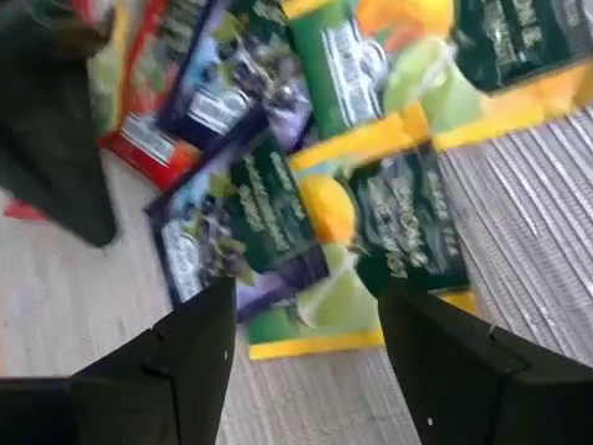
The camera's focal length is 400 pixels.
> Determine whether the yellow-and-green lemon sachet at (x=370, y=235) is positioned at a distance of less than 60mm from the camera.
No
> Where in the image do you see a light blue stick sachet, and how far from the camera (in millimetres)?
I'd need a view that shows the light blue stick sachet, and this one doesn't.
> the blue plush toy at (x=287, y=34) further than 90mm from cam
I can't find the blue plush toy in this picture.
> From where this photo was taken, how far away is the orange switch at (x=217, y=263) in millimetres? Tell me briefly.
I can't see the orange switch here.
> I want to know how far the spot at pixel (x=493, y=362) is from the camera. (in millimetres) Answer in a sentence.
The picture puts the spot at pixel (x=493, y=362) at a depth of 63mm.
